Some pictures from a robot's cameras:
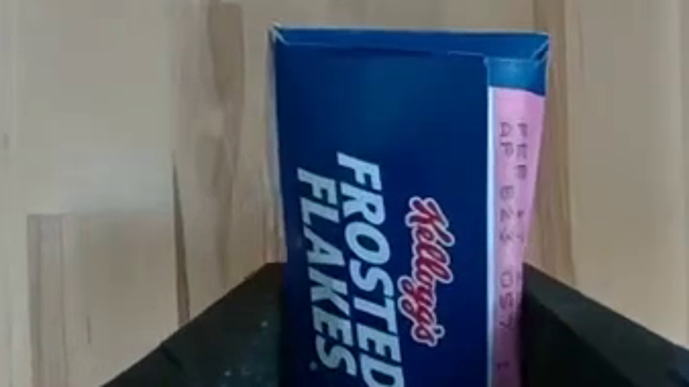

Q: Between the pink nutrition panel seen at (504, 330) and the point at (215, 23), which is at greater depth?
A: The point at (215, 23), it's more distant.
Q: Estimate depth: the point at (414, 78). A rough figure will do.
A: About 9 cm from the camera.
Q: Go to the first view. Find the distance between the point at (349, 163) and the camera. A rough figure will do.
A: Its depth is about 9 cm.
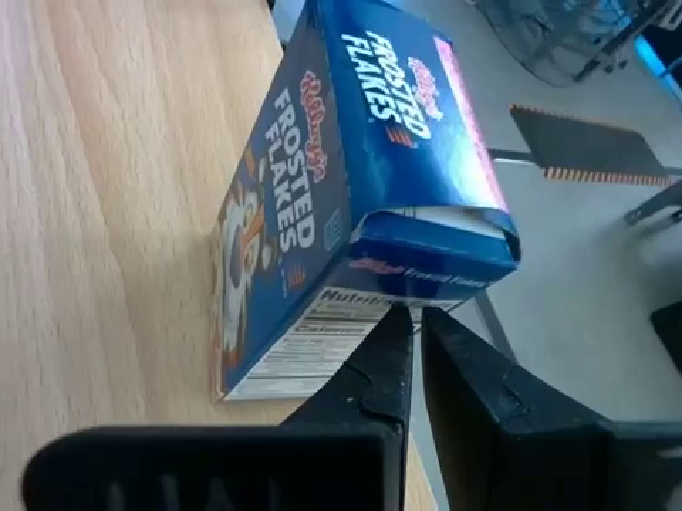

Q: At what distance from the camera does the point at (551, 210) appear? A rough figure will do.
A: Looks like 212 cm.
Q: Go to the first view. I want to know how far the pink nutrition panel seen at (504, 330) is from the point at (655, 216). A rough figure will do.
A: ~17 cm
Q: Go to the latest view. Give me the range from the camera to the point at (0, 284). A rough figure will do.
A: Close to 16 cm.
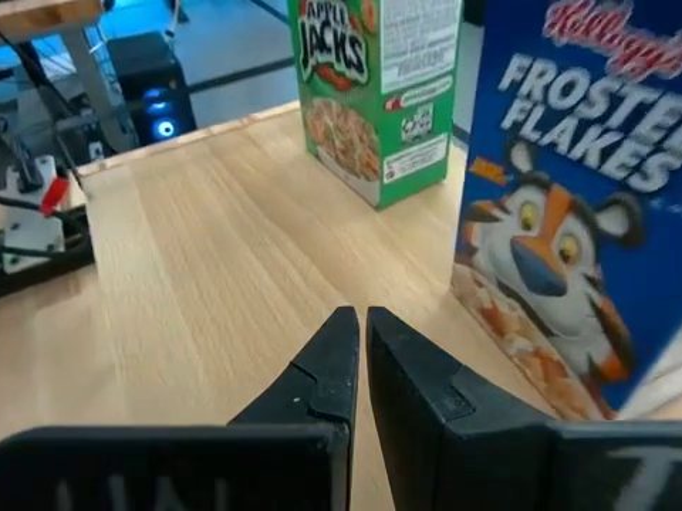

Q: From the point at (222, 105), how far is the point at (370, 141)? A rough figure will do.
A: roughly 248 cm
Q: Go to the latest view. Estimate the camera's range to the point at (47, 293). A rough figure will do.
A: That's 40 cm.
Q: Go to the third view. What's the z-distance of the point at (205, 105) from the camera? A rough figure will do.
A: I'd say 248 cm.
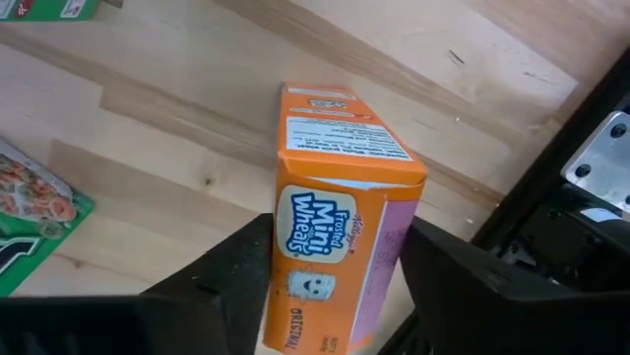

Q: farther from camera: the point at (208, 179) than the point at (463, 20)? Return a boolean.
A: True
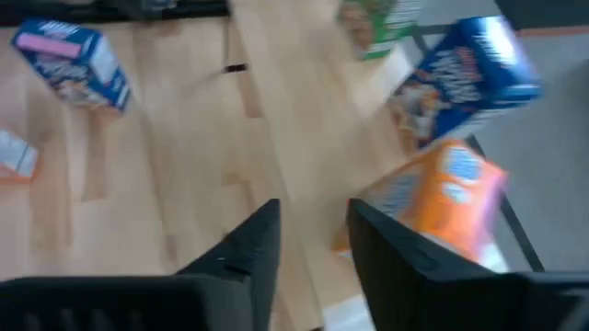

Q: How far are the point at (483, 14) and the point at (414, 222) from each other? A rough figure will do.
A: About 247 cm apart.
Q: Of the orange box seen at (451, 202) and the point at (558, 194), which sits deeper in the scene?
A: The point at (558, 194) sits farther back.
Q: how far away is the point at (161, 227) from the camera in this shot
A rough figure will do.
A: I'd say 38 cm.
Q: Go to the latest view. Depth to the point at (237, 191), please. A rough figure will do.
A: Roughly 41 cm from the viewpoint.
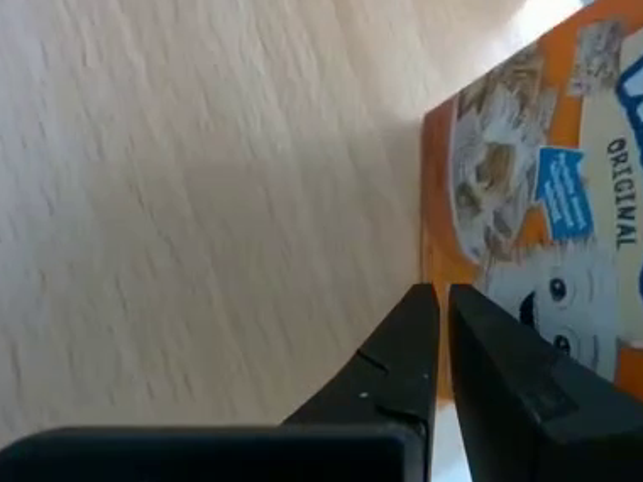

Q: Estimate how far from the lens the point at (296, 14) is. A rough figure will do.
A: Roughly 13 cm from the viewpoint.
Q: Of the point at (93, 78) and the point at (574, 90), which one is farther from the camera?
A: The point at (93, 78) is the more distant one.
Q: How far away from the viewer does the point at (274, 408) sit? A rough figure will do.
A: Close to 11 cm.
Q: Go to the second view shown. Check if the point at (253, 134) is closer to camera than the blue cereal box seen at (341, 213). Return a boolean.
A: False
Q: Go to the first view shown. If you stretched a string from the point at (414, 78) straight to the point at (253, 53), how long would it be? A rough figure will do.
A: It comes to 13 cm.
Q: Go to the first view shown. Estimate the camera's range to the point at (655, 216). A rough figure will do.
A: The depth is 23 cm.
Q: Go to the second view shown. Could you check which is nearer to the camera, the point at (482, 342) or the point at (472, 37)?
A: Looks like the point at (482, 342).
